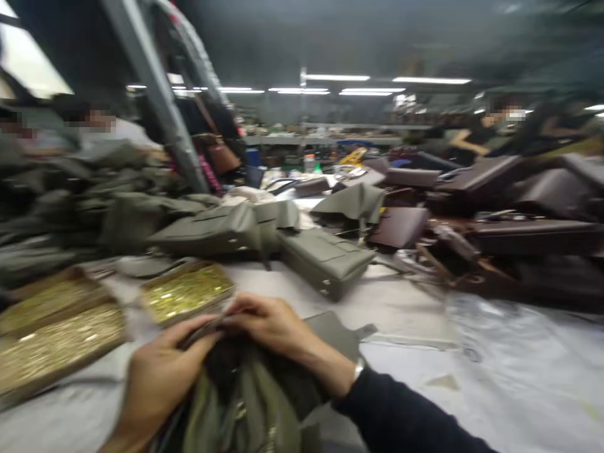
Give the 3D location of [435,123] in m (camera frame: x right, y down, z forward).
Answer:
(1.454, -1.478, 2.060)

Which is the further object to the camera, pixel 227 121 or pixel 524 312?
pixel 227 121

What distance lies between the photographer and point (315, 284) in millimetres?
484

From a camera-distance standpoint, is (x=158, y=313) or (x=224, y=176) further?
(x=224, y=176)

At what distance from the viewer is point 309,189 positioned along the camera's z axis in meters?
1.035

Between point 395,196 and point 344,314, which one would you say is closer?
point 344,314

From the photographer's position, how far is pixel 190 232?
501mm

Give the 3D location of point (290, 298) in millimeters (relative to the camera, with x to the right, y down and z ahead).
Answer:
(-26, 224, 468)

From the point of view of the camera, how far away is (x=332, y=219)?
2.560 feet

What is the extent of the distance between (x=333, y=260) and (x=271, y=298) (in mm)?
205

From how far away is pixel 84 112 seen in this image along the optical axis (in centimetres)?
147.1

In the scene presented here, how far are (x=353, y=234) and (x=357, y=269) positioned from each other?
0.930 feet

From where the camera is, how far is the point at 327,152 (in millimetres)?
2186

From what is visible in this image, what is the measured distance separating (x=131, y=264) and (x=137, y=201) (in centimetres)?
23.3

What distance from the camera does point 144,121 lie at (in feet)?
2.230

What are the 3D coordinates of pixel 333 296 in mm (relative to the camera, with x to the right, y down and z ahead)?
(73, 210, 445)

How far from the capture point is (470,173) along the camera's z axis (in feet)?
2.124

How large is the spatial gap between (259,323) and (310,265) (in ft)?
0.696

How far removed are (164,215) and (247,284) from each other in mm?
376

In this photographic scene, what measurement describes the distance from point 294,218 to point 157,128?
0.615 m

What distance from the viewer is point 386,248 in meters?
0.659
